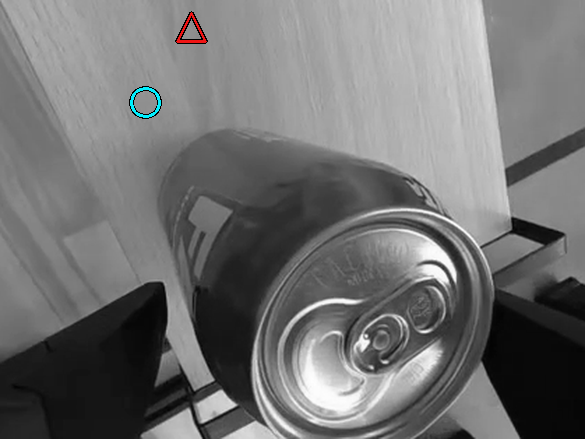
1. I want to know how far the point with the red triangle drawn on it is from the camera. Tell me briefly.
17.3 cm.
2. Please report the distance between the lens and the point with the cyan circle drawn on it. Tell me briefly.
17.5 cm or so.
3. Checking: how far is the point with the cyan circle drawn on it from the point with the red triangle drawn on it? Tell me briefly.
Looks like 3.4 cm.
